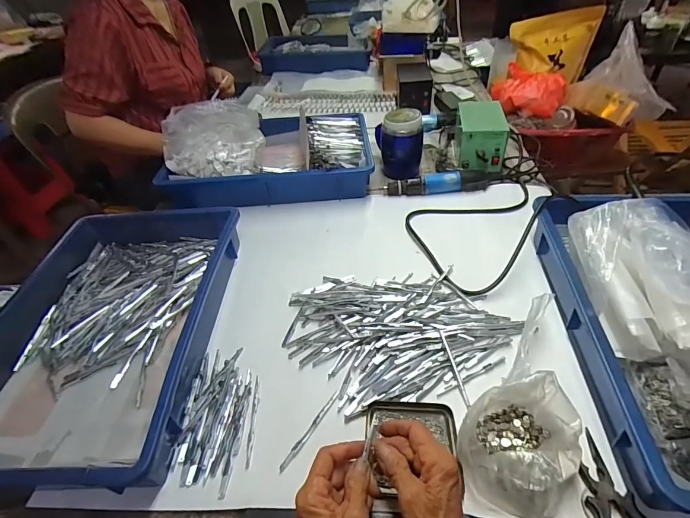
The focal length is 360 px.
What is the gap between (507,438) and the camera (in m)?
0.395

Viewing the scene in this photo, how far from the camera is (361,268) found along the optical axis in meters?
0.631

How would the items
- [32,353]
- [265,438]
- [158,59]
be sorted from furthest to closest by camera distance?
1. [158,59]
2. [32,353]
3. [265,438]

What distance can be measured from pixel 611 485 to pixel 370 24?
172.1cm

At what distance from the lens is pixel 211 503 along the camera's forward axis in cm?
37.2

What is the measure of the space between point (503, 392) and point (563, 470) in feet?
0.271

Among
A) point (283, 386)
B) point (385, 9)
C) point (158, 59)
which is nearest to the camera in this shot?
point (283, 386)

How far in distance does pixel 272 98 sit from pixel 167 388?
1.091 meters

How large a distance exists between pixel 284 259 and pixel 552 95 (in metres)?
0.804

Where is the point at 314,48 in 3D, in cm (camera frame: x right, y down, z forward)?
(-13.7, -94.5, 163.7)

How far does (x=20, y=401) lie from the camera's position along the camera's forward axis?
1.583 feet

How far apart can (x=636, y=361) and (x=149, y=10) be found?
127.0 centimetres

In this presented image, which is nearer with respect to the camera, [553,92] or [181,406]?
[181,406]

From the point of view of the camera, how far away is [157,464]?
0.394 metres

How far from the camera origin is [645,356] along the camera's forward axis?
42.8cm

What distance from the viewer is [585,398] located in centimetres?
42.8

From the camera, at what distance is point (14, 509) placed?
0.389 meters

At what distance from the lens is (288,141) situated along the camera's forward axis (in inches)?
37.70

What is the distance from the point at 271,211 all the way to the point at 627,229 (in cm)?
58.2

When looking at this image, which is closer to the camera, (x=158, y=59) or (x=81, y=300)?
(x=81, y=300)

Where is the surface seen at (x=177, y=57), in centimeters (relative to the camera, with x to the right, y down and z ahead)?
(-48.1, -57.8, 104.6)

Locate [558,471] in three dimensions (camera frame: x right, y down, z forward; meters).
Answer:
(0.203, 0.202, 0.347)
